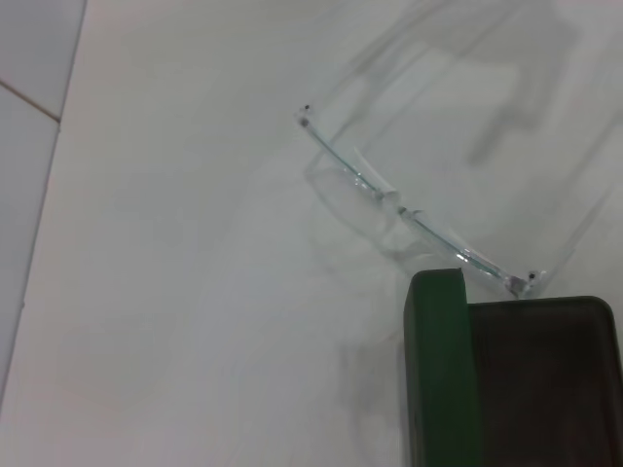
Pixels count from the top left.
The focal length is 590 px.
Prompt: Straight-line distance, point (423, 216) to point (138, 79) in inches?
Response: 9.3 in

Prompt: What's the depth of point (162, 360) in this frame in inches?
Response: 13.1 in

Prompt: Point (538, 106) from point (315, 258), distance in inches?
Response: 5.2 in

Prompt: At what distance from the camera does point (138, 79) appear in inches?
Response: 16.5 in

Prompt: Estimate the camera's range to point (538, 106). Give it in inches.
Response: 11.4 in

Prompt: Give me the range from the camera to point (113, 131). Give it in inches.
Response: 16.2 in

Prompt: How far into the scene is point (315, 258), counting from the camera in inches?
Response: 12.4 in

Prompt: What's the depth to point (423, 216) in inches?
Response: 11.7 in

